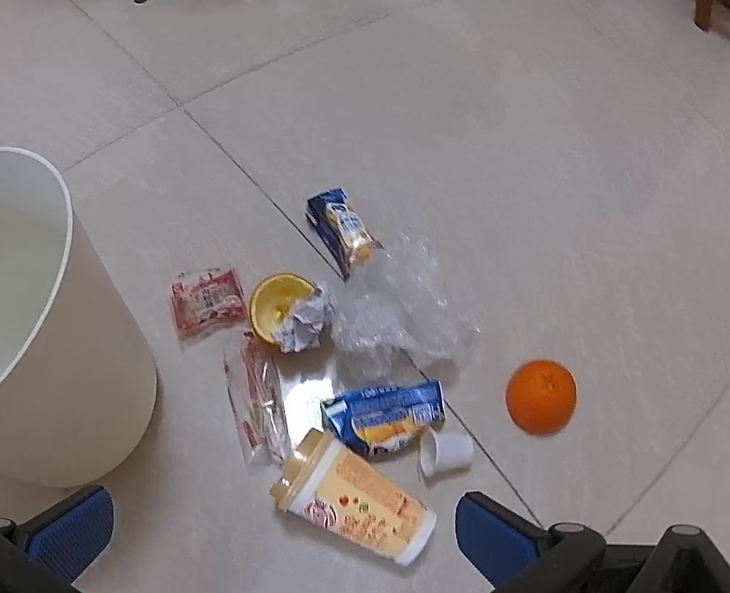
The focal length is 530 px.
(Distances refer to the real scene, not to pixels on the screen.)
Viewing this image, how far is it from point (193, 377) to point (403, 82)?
0.55m

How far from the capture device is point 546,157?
735 millimetres

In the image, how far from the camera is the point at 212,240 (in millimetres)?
629

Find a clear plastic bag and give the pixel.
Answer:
(397, 316)

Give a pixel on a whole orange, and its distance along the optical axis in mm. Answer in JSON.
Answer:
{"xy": [541, 395], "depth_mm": 541}

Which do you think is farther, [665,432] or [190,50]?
[190,50]

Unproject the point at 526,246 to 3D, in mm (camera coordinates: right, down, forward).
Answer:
(206, -67, 655)

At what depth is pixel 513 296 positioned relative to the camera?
2.031 ft

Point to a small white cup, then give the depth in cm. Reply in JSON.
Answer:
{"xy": [448, 455], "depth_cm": 49.4}

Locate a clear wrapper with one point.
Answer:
[258, 409]

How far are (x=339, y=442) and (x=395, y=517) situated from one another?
3.22 inches

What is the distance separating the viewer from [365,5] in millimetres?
903

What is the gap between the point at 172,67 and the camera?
2.612 ft

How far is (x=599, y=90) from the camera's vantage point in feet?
2.75

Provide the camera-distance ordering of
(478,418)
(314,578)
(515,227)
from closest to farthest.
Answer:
(314,578), (478,418), (515,227)

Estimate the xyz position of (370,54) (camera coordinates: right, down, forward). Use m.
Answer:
(0.020, -0.404, 0.821)

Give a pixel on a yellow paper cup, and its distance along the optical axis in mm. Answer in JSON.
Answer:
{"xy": [354, 510], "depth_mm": 418}

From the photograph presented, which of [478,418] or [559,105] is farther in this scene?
[559,105]

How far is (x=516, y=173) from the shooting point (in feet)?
2.34

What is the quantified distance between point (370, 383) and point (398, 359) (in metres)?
0.04

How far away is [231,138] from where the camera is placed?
0.71m

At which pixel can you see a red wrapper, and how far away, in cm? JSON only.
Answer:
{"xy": [207, 302], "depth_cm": 57.0}

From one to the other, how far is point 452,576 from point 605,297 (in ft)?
1.27
